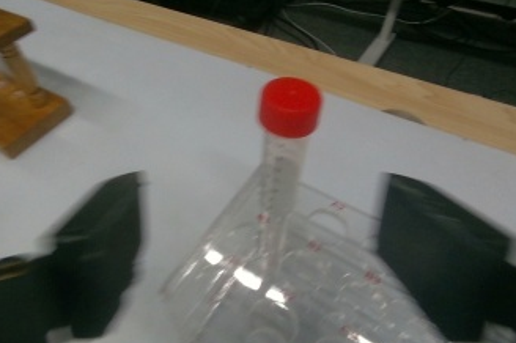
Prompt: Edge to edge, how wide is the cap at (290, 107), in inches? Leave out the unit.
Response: 0.8

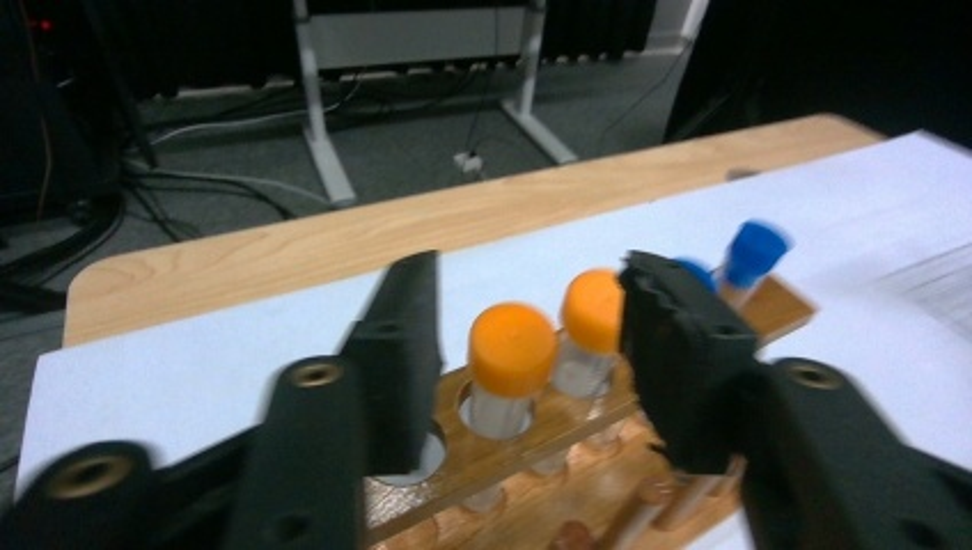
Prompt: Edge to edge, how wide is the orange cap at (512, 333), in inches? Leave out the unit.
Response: 0.8

